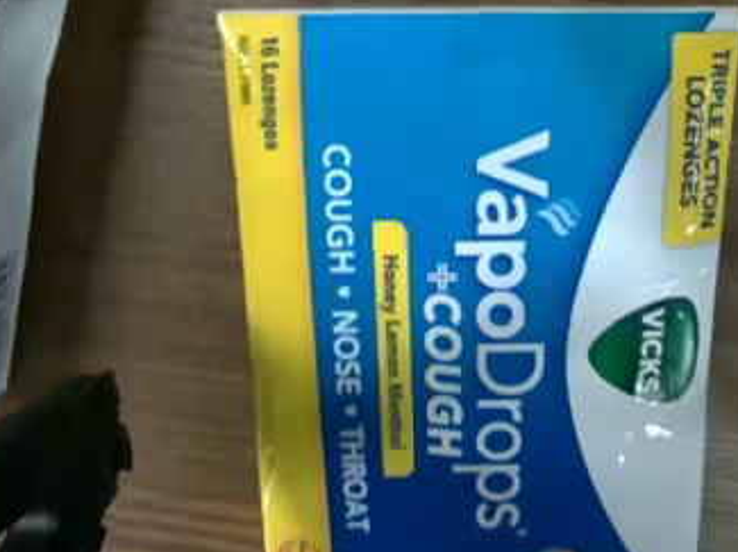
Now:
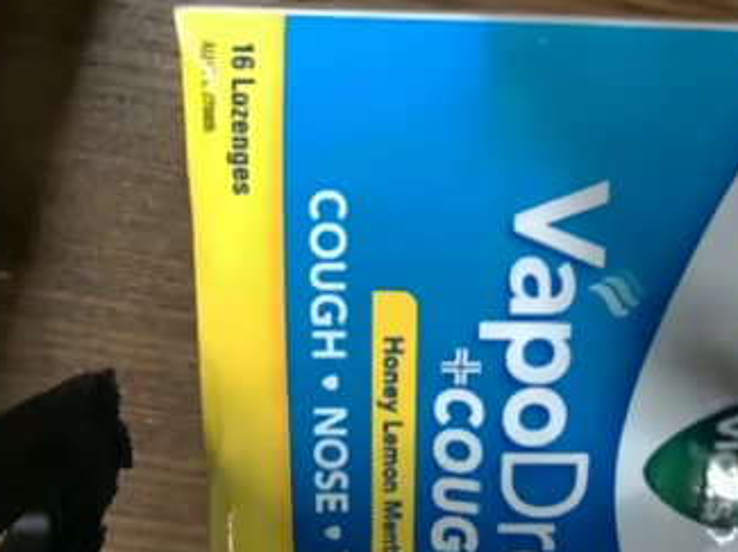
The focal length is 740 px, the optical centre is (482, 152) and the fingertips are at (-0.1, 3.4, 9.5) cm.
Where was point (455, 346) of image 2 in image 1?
[437, 261]
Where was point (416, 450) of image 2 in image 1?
[411, 343]
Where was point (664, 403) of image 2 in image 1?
[600, 301]
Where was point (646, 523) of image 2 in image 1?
[592, 398]
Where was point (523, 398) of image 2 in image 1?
[491, 300]
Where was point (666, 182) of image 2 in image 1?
[591, 130]
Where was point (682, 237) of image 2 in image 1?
[607, 172]
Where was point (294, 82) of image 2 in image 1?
[308, 65]
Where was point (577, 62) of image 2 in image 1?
[520, 42]
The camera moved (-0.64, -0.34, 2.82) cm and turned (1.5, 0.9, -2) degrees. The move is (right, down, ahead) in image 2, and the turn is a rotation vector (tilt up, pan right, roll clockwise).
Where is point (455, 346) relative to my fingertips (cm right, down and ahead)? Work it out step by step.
Match in image 1: (437, 261)
Lens distortion: small
Without the rotation = (437, 261) rotated by (-1.5, -0.9, 2) degrees = (421, 279)
Disparity in y = 279 − 346 = -67 px
Pixels from centre = 279 − 152 = 127 px
Depth = (focal length × move down − pixels from centre × move ahead) ÷ disparity = (740 × (-0.34) − 127 × 2.82) ÷ (-67) = (-251.6 − 358.14) ÷ (-67) = -609.74 ÷ (-67) = 9.1 cm
Right of the camera = (x − centre x) × depth ÷ focal length = (455 − 482) × 9.1 ÷ 740 = -0.3 cm
Down from the camera = (y − centre y) × depth ÷ focal length = (346 − 152) × 9.1 ÷ 740 = 2.4 cm
From the fingertips = (right, down, depth) − fingertips = (-0.3, 2.4, 9.1) − (-0.1, 3.4, 9.5) = (-0.2, -1.0, -0.4) cm
Between the fingers? maybe
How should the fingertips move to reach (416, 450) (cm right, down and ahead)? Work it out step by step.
Match in image 1: (411, 343)
Lens distortion: small
Without the rotation = (411, 343) rotated by (-1.5, -0.9, 2) degrees = (392, 361)
Disparity in y = 361 − 450 = -89 px
Pixels from centre = 361 − 152 = 209 px
Depth = (focal length × move down − pixels from centre × move ahead) ÷ disparity = (740 × (-0.34) − 209 × 2.82) ÷ (-89) = (-251.6 − 589.38) ÷ (-89) = -840.98 ÷ (-89) = 9.4 cm
Right of the camera = (x − centre x) × depth ÷ focal length = (416 − 482) × 9.4 ÷ 740 = -0.8 cm
Down from the camera = (y − centre y) × depth ÷ focal length = (450 − 152) × 9.4 ÷ 740 = 3.8 cm
From the fingertips = (right, down, depth) − fingertips = (-0.8, 3.8, 9.4) − (-0.1, 3.4, 9.5) = (-0.7, 0.4, -0.1) cm
Between the fingers? yes
